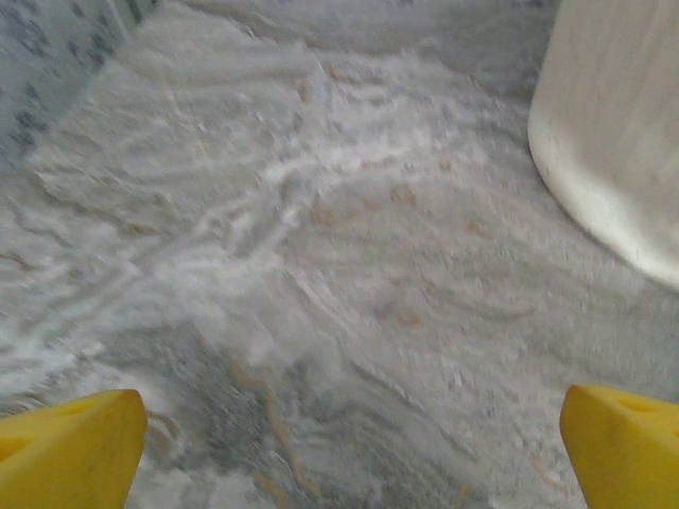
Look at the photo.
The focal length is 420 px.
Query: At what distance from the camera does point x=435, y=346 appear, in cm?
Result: Point x=435, y=346 sits about 17.4 centimeters away.
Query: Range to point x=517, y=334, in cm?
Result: 17.5 centimeters.
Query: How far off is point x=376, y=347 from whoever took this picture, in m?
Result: 0.175 meters or so.
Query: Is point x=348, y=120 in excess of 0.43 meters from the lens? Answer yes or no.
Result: no
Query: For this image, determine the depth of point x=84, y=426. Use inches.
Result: Roughly 2.9 inches.
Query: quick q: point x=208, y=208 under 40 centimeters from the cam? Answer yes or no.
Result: yes
